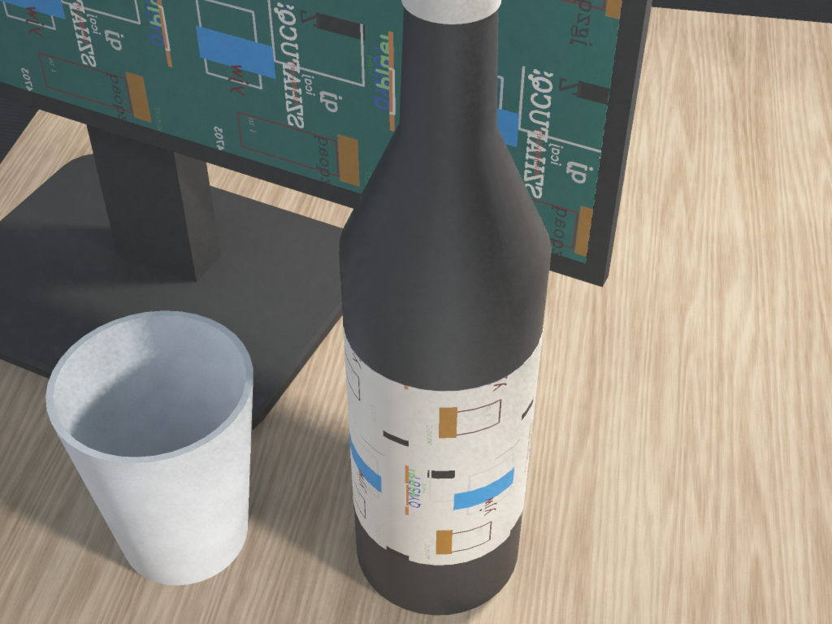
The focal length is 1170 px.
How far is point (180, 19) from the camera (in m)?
0.523
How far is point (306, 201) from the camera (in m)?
0.731
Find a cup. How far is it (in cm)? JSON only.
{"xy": [153, 412], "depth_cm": 54.0}
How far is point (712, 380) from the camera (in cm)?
62.4
